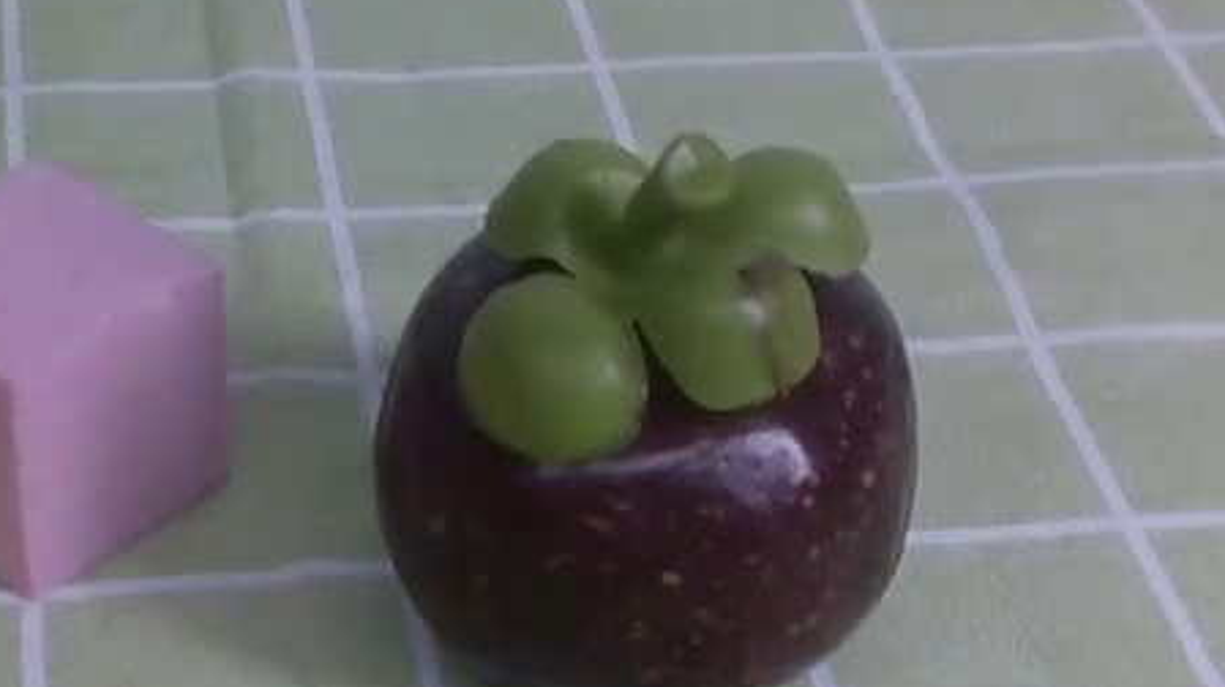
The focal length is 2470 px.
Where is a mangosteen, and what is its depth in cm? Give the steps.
Pixel: (647, 426)
Edge pixels: (376, 442), (916, 416)
Apparent span = sqrt((916 - 376)^2 + (442 - 416)^2) = 541 px
Physical span ≈ 6.1 cm
Distance from the camera = focal length * physical span / apparent span = 2470 * 6.1 / 541 = 27.9 cm
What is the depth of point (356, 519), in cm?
32.0
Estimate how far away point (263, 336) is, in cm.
34.7
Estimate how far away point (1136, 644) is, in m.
0.307
